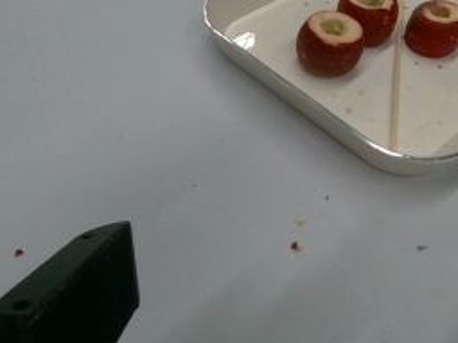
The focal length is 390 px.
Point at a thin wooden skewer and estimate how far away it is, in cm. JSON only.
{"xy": [394, 128], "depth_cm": 17.4}
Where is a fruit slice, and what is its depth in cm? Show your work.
Position in the image: (331, 35)
Edge pixels: (297, 43), (363, 43)
Apparent span = 363 − 297 = 66 px
Physical span ≈ 3.0 cm
Depth = focal length × physical span / apparent span = 390 × 3.0 / 66 = 17.7 cm
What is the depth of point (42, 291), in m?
0.063
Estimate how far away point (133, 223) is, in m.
0.149
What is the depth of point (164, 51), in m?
0.203
